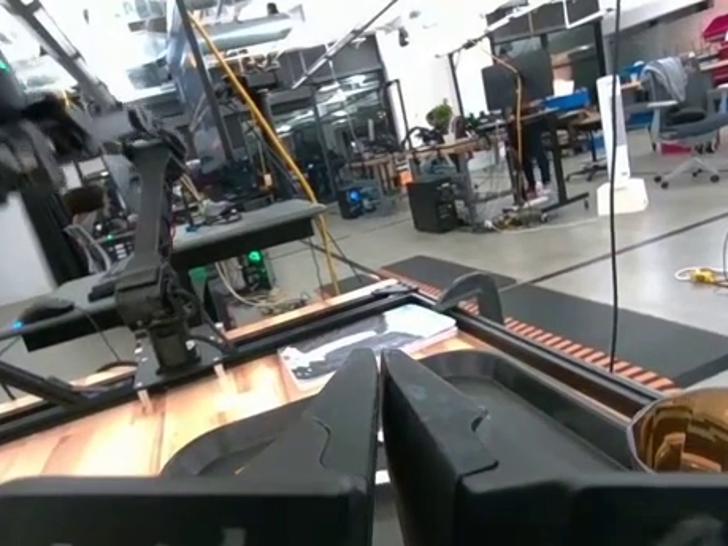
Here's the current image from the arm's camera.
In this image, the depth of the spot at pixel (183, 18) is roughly 100.4 centimetres.
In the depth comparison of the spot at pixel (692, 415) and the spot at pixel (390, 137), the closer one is the spot at pixel (692, 415).
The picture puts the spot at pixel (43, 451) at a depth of 59.5 centimetres.
